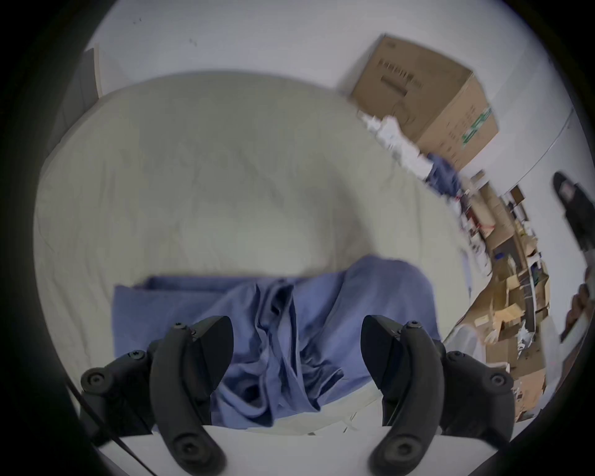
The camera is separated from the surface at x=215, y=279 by 18.0 centimeters.
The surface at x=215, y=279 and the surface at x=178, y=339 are 13.0 centimeters apart.
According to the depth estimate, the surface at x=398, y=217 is 34.4 centimeters from the camera.
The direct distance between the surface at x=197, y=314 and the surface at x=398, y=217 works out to 39.6 centimeters.
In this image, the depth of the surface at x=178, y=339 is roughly 5.7 centimeters.
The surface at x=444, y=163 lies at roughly 54.7 centimeters from the camera.
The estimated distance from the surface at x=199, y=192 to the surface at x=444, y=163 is 88.8 centimeters.
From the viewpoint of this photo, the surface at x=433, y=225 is 39.7 centimeters away.
